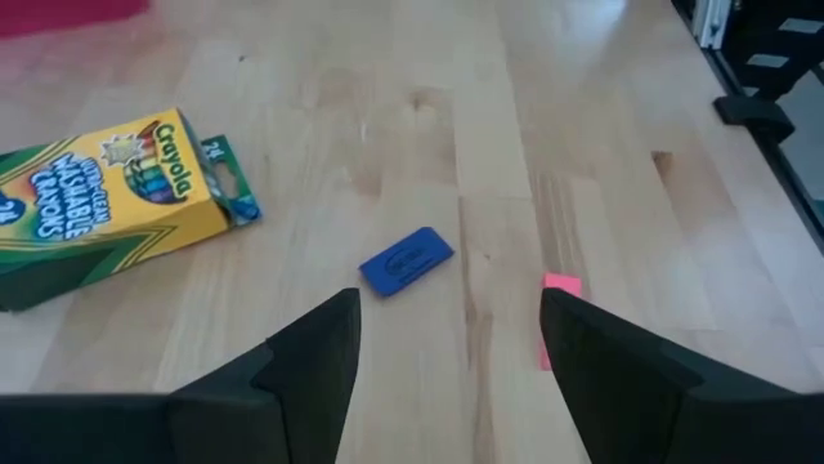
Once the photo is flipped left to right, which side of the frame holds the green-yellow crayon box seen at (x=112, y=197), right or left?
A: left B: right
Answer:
B
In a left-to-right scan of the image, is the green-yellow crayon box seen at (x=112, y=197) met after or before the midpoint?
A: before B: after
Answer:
A
